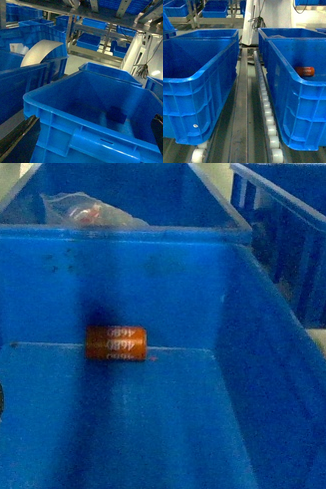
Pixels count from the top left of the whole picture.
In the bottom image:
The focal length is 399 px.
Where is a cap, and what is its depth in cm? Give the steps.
Pixel: (117, 343)
Edge pixels: (85, 343), (147, 343)
Apparent size = 147 - 85 = 62 px
Actual size ~ 7.9 cm
Depth = focal length * actual size / apparent size = 399 * 7.9 / 62 = 50.8 cm
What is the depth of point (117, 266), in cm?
49.9
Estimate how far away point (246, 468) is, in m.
0.390
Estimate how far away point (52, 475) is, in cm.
38.5
